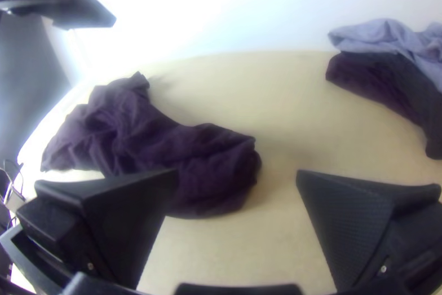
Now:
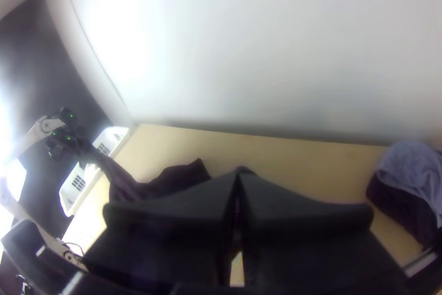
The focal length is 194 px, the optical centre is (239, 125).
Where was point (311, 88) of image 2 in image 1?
[260, 8]
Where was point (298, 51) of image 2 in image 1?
out of view
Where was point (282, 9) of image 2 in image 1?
out of view
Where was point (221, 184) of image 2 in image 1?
on the gripper
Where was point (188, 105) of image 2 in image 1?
[147, 52]
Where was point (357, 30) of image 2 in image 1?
out of view
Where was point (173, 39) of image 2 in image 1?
out of view
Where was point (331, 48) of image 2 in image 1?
out of view
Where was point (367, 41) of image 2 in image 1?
out of view
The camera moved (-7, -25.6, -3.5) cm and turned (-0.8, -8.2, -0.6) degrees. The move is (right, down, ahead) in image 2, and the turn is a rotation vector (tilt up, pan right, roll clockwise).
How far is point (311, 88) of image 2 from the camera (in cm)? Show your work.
Same point in image 1: (260, 8)
Lens distortion: too large to triangulate
Estimated depth ≈ 53.1 cm
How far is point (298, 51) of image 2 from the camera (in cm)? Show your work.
Same point in image 1: out of view, so can't triangulate
Estimated depth ≈ 47.1 cm
